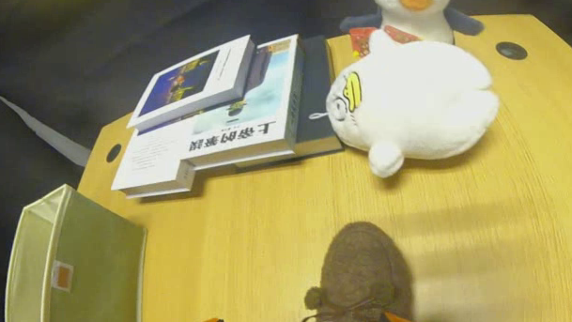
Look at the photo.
Query: From the camera, how far is the white plush seal at (414, 102) (metres)? Round it.
Result: 0.27
Query: Camera-to-green fabric storage box at (76, 275) range (metres)? Round it.
Result: 0.30
Query: Estimate the camera's range to the brown loafer at (351, 294). Give it in metres. Round it.
Result: 0.23
Query: If I'm looking through this camera, how far away is the surface at (388, 227) (metres)? Round it.
Result: 0.31
Query: What is the depth value of the surface at (510, 130) (metres)? Round it.
Result: 0.31
Query: Distance from camera: which is greater, the surface at (231, 175) or the surface at (499, 142)?
Result: surface at (231, 175)
Query: distance from camera to the surface at (381, 25) (metres)? Round it.
Result: 0.34
